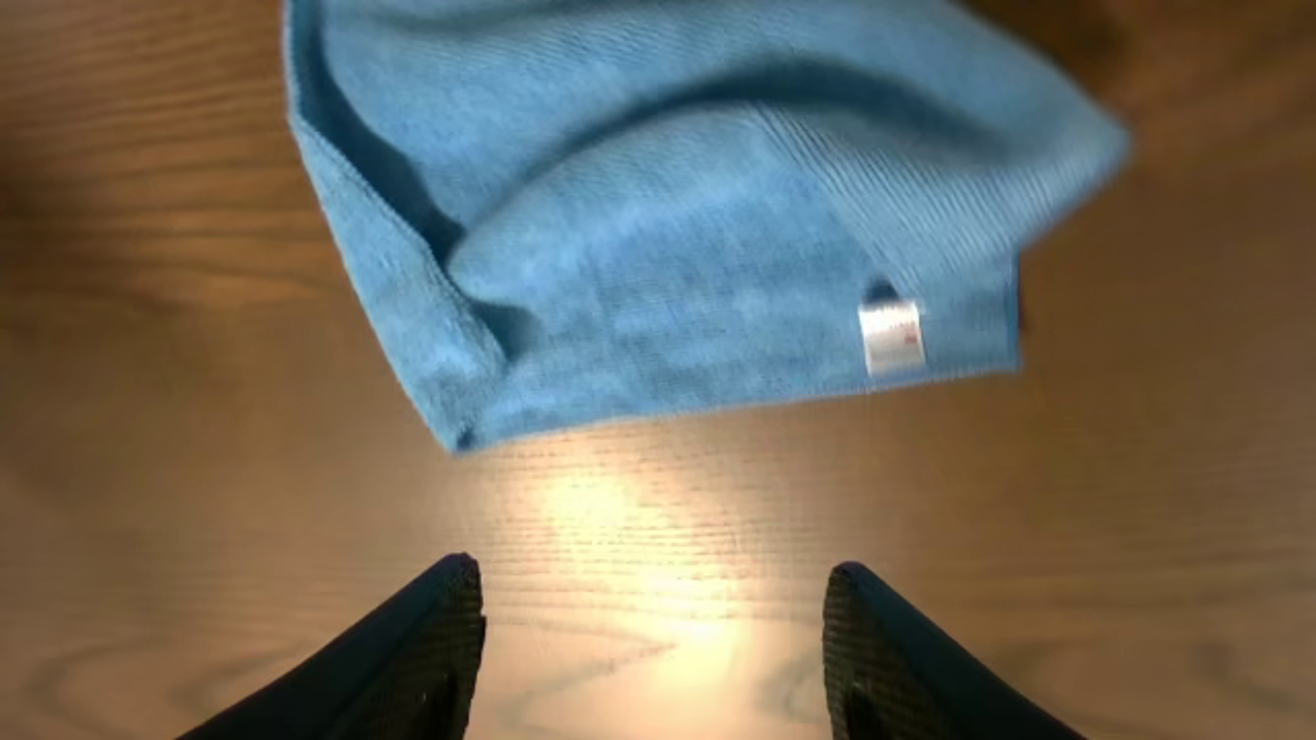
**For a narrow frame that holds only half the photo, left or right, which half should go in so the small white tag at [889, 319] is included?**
Right.

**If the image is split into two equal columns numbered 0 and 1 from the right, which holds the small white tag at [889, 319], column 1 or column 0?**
Column 0.

